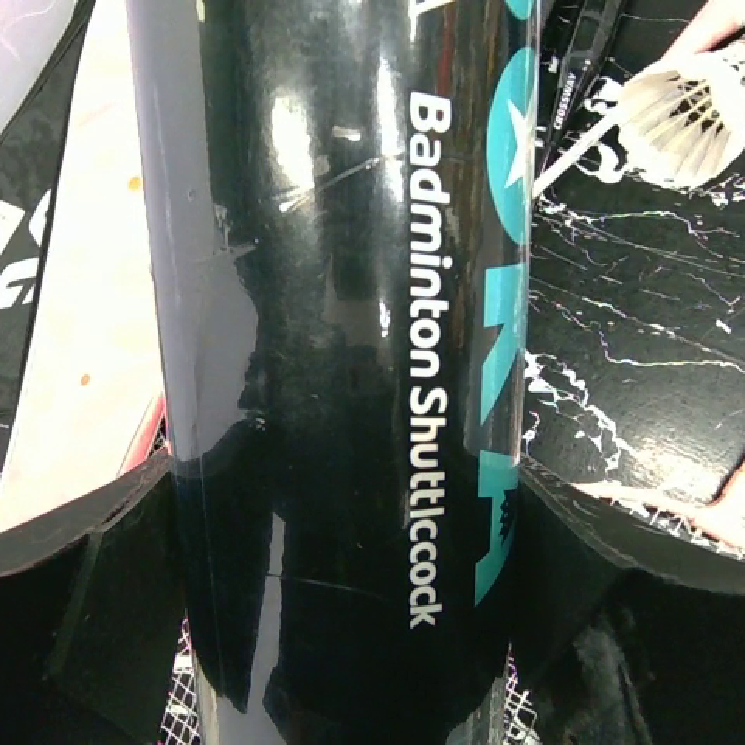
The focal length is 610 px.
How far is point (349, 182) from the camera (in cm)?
7.9
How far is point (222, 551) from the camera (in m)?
0.096
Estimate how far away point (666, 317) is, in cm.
31.0
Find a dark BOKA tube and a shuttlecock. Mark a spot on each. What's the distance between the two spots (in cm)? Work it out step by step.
Dark BOKA tube: pixel (339, 146), depth ≈ 7.8 cm
Shuttlecock: pixel (680, 115), depth ≈ 31.3 cm
Difference across the image ≈ 20.4 cm
Depth difference = 31.3 - 7.8 = 23.5 cm
Total distance = sqrt(difference across the image^2 + depth difference^2) = sqrt(20.4^2 + 23.5^2) = 31.1 cm
